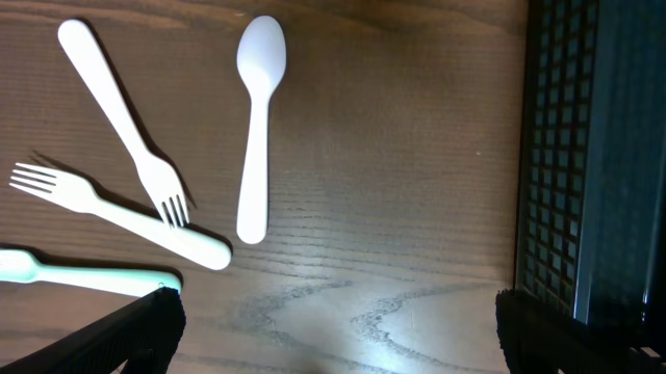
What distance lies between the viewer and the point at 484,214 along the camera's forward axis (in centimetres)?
25.0

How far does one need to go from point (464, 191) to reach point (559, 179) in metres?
0.07

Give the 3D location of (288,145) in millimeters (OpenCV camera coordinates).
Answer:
(-34, -30, 244)

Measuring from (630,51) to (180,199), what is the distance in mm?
330

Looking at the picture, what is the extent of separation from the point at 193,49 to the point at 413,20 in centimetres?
15.5

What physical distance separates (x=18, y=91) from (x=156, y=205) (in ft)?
0.42

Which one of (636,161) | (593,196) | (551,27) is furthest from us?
(636,161)

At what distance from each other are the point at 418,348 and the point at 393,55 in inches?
8.76

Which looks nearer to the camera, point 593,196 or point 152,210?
point 593,196

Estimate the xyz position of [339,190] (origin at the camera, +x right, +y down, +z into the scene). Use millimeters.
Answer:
(3, 2, 248)

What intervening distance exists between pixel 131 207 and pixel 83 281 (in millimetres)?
68

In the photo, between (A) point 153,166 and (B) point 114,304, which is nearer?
(A) point 153,166

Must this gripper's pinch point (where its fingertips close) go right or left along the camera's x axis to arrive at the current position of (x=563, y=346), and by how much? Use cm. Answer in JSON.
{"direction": "right", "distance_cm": 4.7}

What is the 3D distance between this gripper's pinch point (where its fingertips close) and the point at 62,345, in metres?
0.06

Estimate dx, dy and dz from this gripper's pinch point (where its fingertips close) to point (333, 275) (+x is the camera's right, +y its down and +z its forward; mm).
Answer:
(0, 34, 162)

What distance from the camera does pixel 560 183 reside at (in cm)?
18.8

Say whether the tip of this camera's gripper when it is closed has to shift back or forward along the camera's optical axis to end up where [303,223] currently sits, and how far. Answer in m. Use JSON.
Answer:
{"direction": "forward", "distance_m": 0.157}

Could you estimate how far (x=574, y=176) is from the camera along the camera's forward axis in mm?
173

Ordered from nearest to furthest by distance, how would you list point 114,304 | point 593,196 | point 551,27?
point 593,196 < point 551,27 < point 114,304

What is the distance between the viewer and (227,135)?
0.798ft

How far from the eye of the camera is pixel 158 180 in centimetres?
24.2

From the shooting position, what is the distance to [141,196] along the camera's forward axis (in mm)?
250

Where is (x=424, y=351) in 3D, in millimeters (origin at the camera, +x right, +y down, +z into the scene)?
(70, 130, 265)

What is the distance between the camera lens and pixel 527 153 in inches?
9.22

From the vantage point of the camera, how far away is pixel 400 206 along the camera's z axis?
0.25m

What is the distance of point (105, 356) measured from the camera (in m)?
0.07
